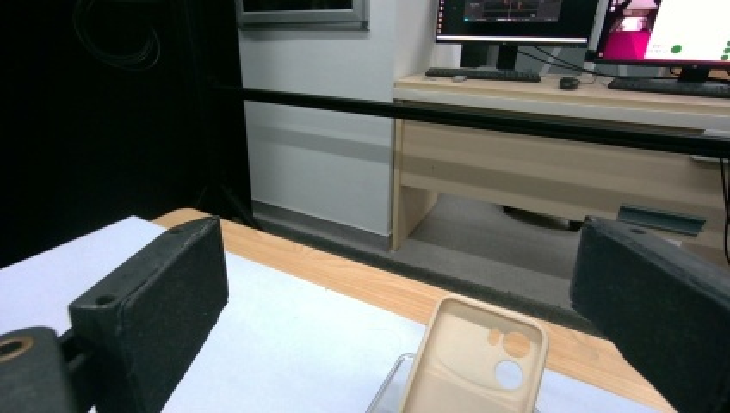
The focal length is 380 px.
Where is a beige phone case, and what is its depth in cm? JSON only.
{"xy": [482, 351], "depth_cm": 26.7}
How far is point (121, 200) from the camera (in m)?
1.417
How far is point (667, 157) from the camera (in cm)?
108.8
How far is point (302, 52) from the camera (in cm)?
152.4
